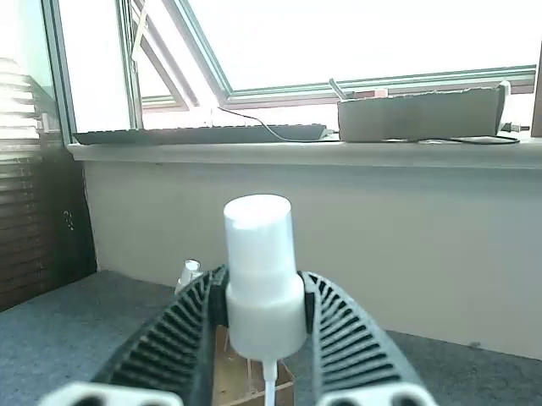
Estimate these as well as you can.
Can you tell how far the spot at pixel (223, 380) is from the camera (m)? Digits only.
0.454
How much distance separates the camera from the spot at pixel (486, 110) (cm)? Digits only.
38.5
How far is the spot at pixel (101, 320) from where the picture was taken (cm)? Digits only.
61.2
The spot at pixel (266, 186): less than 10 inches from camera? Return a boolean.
False
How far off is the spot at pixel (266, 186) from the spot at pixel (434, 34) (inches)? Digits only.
20.2
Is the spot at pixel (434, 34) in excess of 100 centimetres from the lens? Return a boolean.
False
